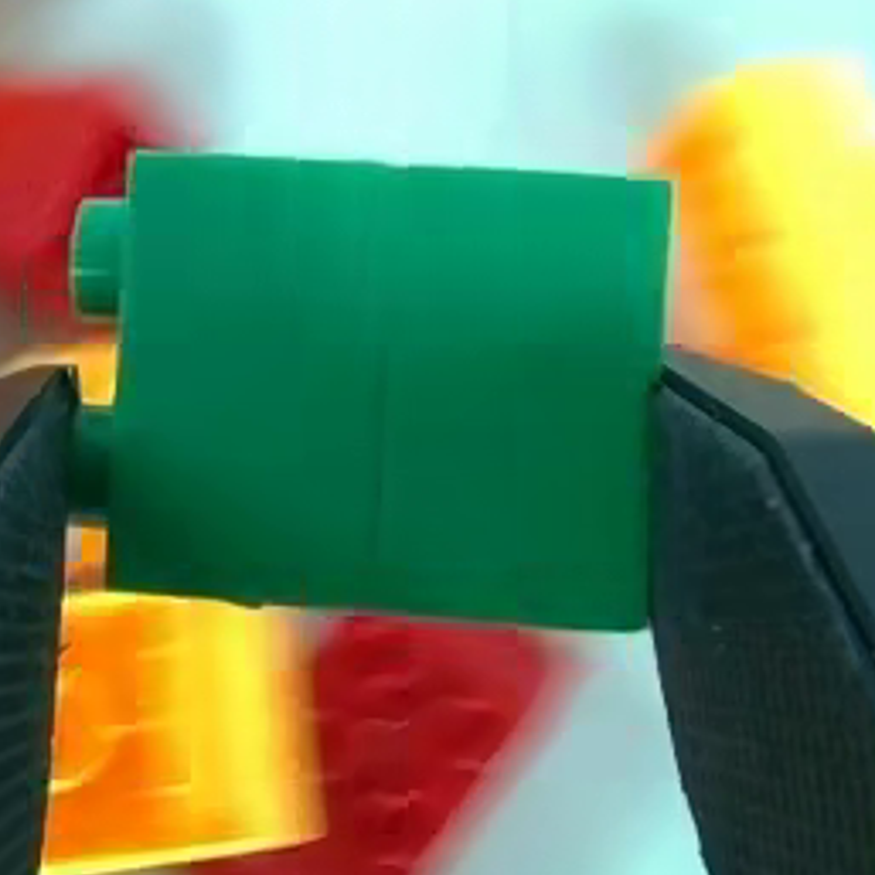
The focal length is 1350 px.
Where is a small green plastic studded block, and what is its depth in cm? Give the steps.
Location: (386, 366)
Edges: (119, 375), (646, 405)
Apparent span = √((646 - 119)² + (405 - 375)²) = 528 px
Actual span ≈ 3.7 cm
Depth = focal length × actual span / apparent span = 1350 × 3.7 / 528 = 9.5 cm
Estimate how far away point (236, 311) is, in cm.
9.4
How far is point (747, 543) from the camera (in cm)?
7.6
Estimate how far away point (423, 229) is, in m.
0.094
